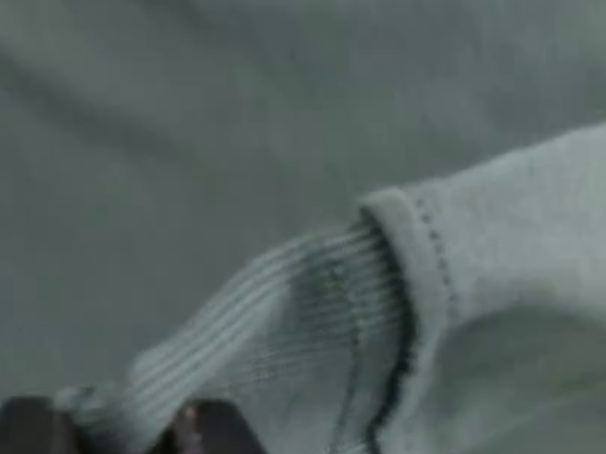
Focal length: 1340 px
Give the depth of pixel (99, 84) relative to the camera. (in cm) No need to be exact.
27
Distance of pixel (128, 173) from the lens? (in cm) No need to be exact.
27
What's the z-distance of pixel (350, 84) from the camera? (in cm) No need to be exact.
28
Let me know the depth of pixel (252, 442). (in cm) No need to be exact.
11
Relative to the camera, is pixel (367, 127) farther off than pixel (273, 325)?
Yes
